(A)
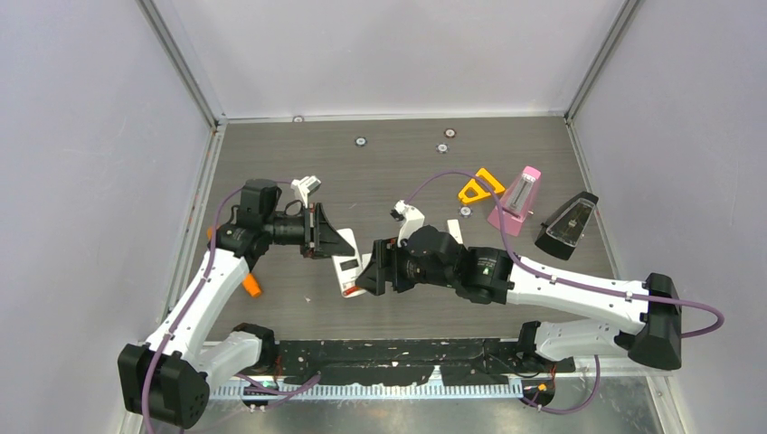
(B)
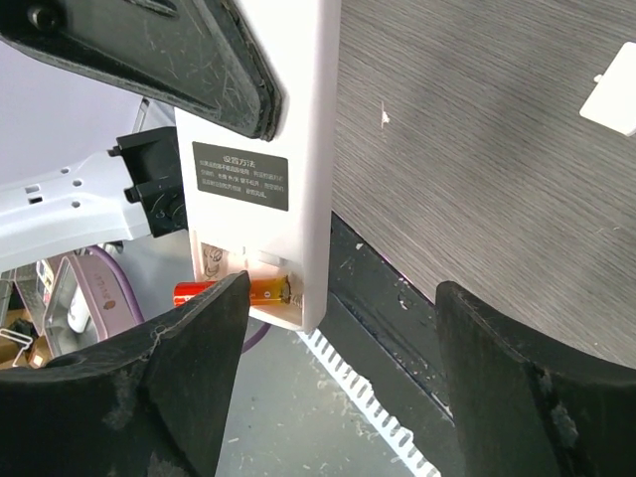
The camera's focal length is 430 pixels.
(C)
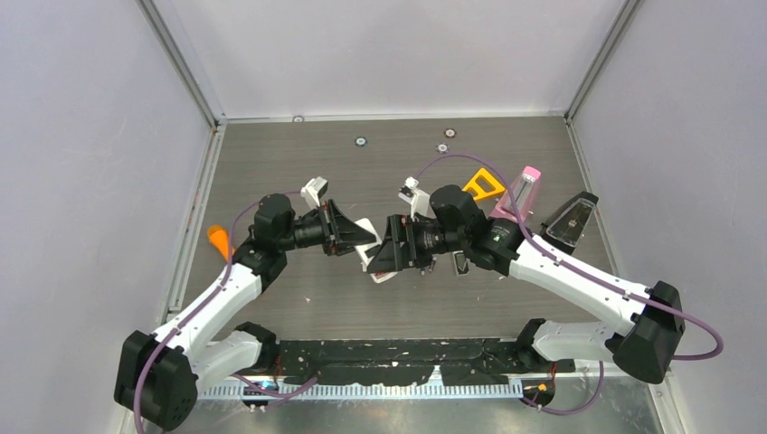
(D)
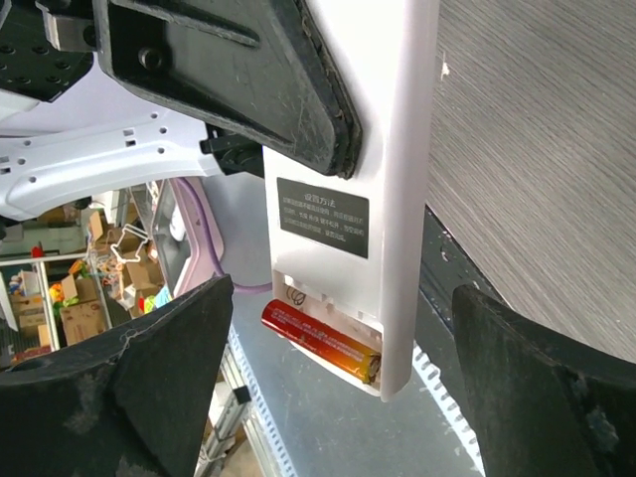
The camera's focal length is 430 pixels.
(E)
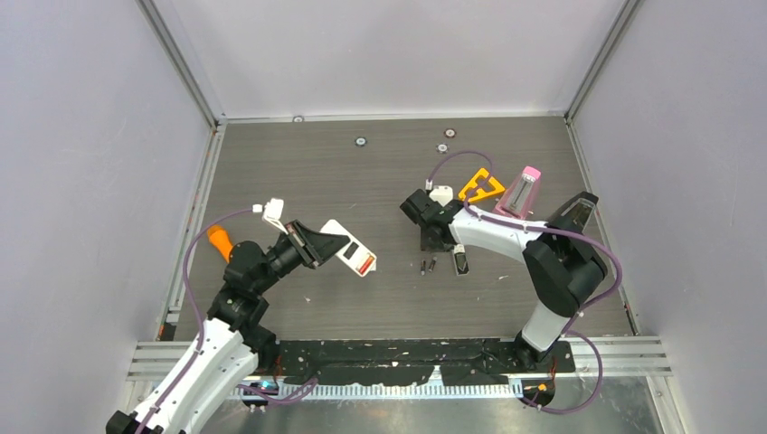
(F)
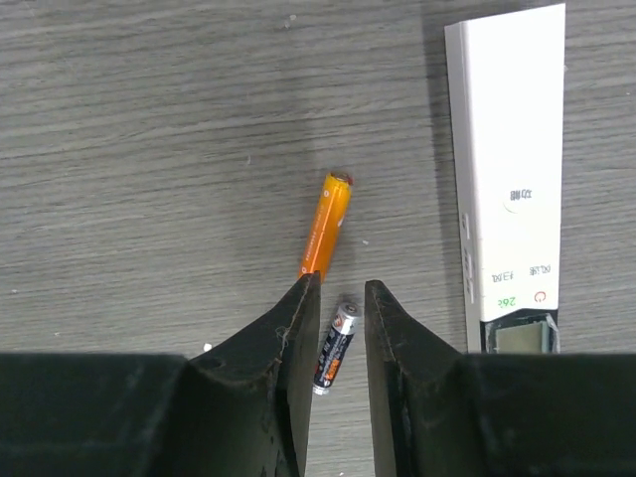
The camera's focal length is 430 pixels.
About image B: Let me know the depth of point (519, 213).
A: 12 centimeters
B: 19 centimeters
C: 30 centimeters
C

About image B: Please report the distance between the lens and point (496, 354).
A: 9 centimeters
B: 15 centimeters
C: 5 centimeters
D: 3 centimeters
A

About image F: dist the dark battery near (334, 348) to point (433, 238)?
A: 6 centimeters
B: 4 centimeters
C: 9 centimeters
A

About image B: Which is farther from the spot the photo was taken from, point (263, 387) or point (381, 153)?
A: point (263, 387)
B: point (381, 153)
A

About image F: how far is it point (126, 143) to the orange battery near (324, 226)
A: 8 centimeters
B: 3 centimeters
A

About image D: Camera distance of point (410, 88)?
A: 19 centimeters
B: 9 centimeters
B

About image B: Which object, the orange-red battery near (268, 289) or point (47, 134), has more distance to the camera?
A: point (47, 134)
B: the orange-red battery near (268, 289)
A

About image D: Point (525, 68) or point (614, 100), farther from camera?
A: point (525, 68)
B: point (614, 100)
A

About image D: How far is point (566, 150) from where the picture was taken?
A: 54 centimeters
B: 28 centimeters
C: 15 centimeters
B

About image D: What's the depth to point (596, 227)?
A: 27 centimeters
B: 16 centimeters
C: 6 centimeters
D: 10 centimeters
A

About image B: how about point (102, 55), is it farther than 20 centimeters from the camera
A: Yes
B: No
B

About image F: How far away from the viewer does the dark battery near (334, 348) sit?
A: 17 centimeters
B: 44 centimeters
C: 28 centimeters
A

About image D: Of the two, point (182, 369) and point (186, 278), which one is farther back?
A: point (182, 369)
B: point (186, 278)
B

